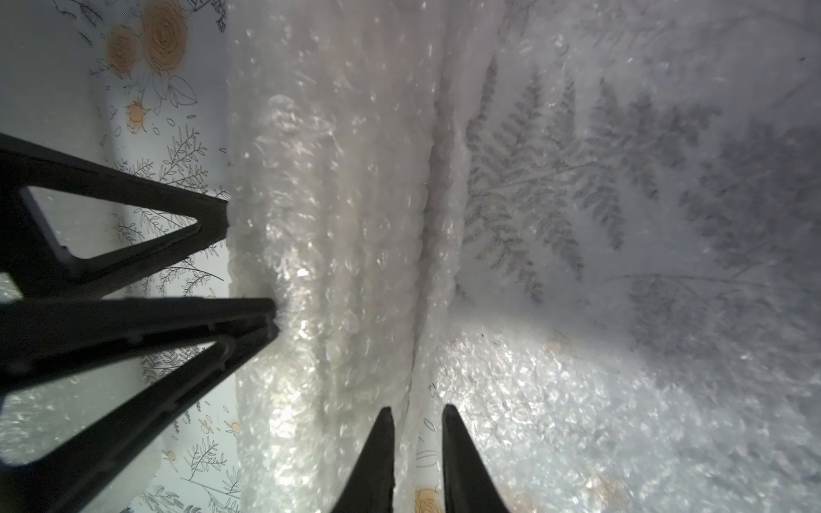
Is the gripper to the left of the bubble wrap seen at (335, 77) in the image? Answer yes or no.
No.

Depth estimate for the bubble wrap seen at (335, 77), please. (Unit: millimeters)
84 millimeters.

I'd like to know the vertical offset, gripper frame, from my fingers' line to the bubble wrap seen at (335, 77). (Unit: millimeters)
Up 95 millimeters.

